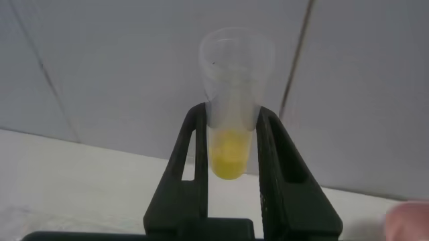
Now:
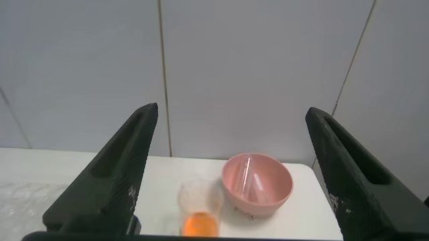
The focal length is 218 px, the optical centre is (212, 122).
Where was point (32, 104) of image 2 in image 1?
[84, 87]
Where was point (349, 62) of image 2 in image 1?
out of view
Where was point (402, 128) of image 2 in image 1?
out of view
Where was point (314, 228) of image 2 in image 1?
out of view
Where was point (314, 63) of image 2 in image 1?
out of view
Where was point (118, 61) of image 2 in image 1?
[223, 28]
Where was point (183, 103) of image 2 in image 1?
[314, 107]
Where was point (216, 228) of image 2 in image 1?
out of view
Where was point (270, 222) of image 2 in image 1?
out of view
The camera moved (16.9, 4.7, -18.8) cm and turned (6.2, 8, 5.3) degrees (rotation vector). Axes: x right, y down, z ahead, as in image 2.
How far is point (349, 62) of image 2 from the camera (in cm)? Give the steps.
In image 1: out of view, so can't triangulate
Depth by eye ≈ 45.2 cm
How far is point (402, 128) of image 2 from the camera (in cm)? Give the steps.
In image 1: out of view, so can't triangulate
Depth by eye ≈ 53.2 cm
